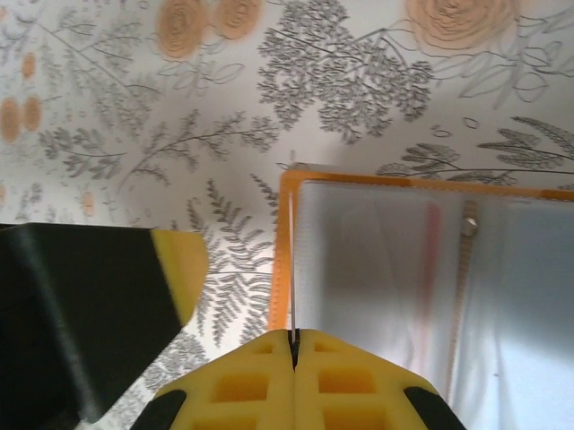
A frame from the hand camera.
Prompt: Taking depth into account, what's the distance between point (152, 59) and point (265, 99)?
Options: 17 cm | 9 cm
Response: 9 cm

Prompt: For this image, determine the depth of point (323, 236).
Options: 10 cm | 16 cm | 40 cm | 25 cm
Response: 16 cm

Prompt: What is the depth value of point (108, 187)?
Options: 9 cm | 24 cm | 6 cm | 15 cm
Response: 24 cm

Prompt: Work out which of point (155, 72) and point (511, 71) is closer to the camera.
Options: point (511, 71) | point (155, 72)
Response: point (511, 71)

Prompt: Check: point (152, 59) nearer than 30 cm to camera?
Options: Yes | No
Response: Yes

